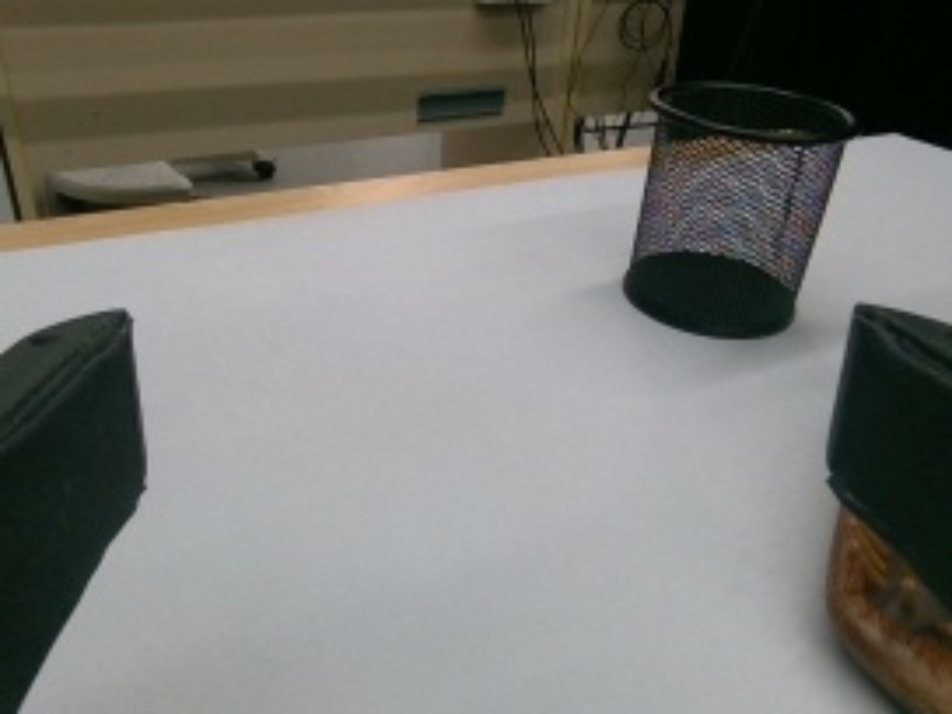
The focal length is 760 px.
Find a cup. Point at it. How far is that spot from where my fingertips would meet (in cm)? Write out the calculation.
Where the fingertips would meet: at (471, 344), depth ≈ 11.4 cm
Cup: at (747, 141), depth ≈ 30.9 cm
Forward = object depth - fingertip depth = 30.9 - 11.4 = 19.5 cm
Right of the fingertips ≈ 12.9 cm
Down from the fingertips ≈ -7.0 cm
Distance = √(forward² + right² + down²) = √(19.5² + 12.9² + (-7.0)²) = 24.4 cm
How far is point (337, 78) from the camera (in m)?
1.514
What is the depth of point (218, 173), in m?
2.205
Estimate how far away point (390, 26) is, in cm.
150.8
